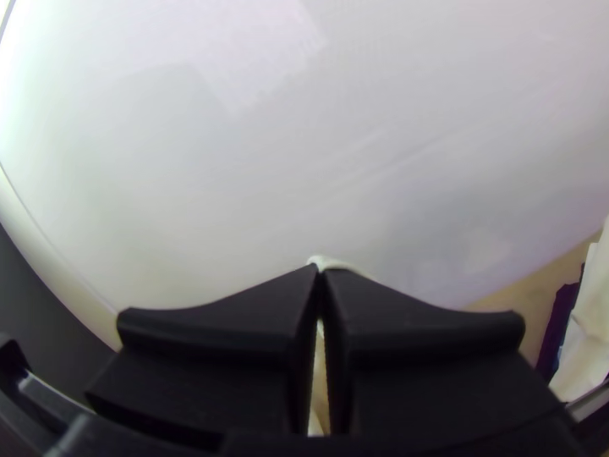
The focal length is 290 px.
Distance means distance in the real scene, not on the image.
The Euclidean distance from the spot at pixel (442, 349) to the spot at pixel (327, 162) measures 43.0 cm.
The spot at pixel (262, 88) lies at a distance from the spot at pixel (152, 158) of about 26.1 cm.
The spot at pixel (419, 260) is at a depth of 53.8 cm.
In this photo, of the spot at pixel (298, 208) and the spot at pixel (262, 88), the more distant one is the spot at pixel (298, 208).
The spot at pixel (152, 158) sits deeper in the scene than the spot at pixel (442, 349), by 45.3 cm.
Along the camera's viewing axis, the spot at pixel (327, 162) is 45.0 cm out.
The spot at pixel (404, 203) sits 47.3 cm from the camera.
